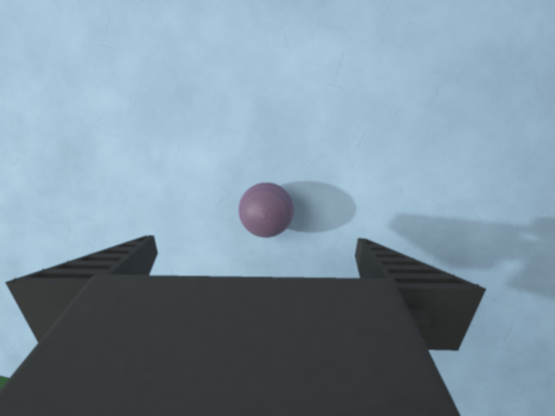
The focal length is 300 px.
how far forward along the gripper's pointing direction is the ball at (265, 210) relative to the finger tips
49 millimetres
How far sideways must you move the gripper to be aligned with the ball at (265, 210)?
Right 3 millimetres
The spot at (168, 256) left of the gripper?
Yes
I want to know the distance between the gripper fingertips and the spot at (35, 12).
248 millimetres
